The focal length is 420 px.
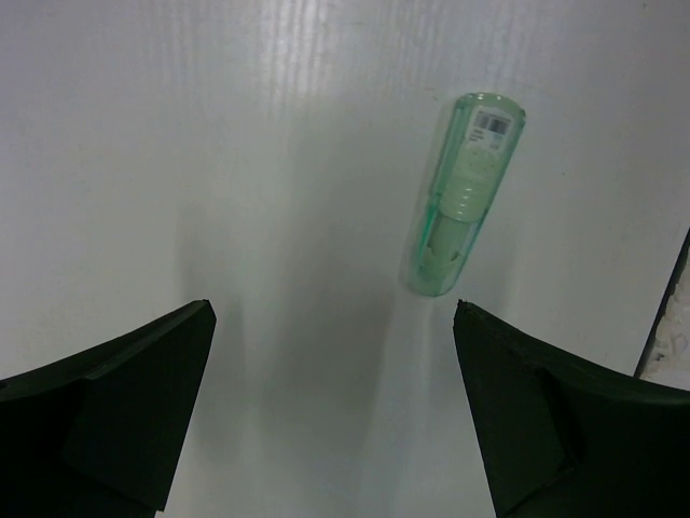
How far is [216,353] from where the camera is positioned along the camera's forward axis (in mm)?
199

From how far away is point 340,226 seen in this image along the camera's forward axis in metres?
0.182

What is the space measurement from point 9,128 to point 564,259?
238 millimetres

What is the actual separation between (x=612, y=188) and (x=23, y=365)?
11.04 inches

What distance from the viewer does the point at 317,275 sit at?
7.43 inches

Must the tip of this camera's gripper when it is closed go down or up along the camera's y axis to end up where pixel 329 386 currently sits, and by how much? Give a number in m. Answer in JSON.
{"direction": "down", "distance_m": 0.044}

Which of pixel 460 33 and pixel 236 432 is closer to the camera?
pixel 460 33

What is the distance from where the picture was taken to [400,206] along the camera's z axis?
0.180 meters

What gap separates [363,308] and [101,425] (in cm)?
12.5

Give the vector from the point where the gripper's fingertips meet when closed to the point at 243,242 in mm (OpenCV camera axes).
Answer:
(-39, -26, 33)

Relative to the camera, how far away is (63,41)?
0.509 feet

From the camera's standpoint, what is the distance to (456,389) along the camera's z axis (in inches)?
8.32

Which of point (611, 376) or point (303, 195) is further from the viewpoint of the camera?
point (303, 195)

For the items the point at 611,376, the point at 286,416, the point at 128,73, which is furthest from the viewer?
the point at 286,416

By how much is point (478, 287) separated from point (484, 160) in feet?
0.192

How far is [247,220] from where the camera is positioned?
180 millimetres

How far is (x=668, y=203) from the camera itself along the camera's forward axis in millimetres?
184

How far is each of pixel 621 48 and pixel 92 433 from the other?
211 millimetres

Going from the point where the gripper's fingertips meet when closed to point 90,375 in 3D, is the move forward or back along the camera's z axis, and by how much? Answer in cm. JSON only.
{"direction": "back", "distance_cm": 6.6}

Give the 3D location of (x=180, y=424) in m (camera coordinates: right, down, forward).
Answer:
(-0.050, 0.049, 0.123)

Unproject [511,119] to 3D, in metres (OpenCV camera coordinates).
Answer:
(0.063, -0.055, 0.164)

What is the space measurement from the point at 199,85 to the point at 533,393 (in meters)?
0.154

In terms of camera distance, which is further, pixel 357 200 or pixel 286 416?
pixel 286 416

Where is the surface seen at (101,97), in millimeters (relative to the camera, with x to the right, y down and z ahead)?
(-96, -62, 162)

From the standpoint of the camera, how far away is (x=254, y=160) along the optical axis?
172mm

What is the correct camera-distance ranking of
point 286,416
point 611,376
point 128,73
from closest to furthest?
point 611,376
point 128,73
point 286,416

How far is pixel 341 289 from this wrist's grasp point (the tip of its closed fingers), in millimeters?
43
